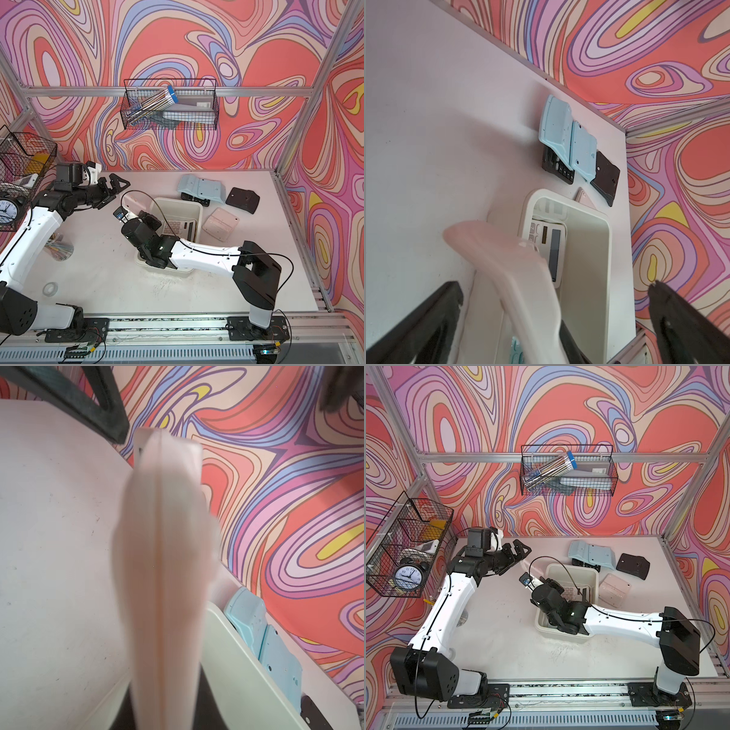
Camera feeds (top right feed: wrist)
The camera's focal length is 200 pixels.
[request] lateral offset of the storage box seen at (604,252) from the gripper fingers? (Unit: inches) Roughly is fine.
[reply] Around 4 in to the right.
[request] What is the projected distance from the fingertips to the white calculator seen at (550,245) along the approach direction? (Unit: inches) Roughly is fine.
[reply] The white calculator seen at (550,245): 11 in.
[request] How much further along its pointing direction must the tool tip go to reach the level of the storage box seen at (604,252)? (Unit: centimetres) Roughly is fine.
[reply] Roughly 22 cm.
